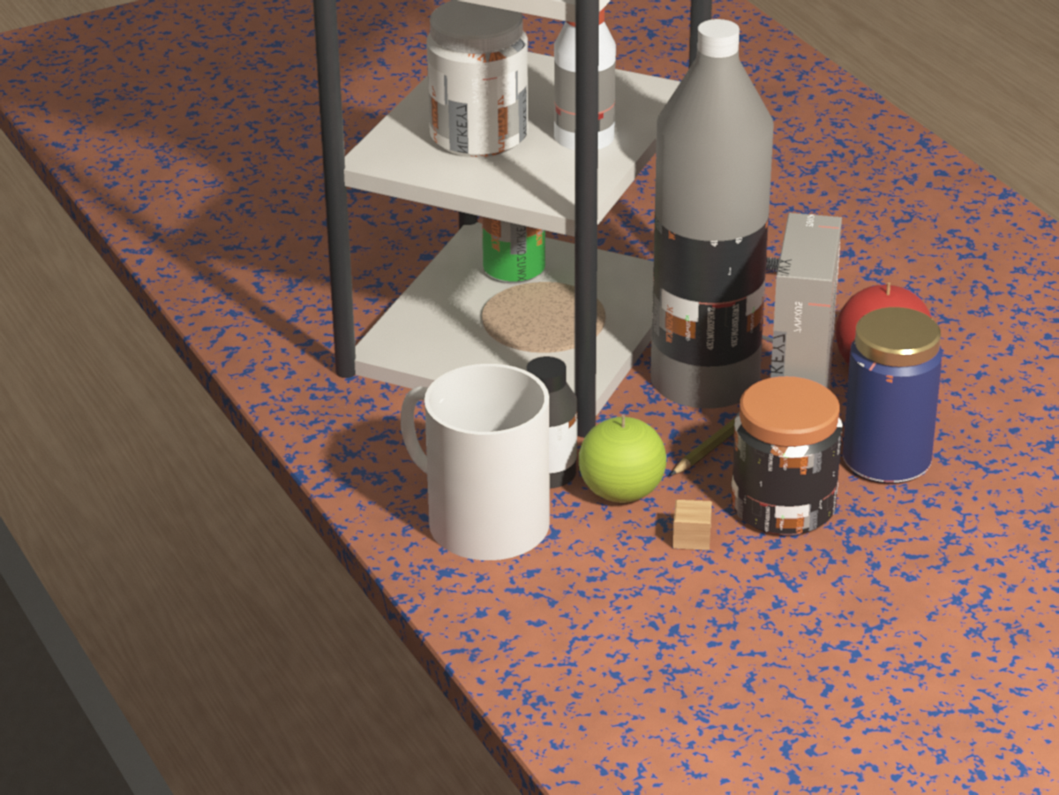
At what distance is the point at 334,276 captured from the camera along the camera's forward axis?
201.2 cm

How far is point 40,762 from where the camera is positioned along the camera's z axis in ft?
5.678

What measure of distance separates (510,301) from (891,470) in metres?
0.374

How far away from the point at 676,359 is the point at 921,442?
0.210 m

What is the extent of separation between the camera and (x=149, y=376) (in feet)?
10.626

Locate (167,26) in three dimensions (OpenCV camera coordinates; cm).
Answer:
(-36.6, -37.4, 258.6)

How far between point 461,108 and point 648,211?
1.216ft

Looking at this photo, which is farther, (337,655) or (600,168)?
(337,655)

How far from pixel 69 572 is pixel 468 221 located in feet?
2.955

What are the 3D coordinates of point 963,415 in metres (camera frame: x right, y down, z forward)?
(0.342, 0.014, 2.016)

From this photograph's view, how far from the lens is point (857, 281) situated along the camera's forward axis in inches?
85.85

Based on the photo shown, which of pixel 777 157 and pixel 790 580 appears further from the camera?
pixel 777 157

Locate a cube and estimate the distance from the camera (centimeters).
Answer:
[692,525], 186.5 centimeters

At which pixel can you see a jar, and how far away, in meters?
(892,395), 1.891 meters

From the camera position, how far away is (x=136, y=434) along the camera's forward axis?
313.6 centimetres

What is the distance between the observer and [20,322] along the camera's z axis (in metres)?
3.344

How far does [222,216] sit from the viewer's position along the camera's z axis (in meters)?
2.277

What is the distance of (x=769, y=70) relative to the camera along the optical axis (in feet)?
8.199
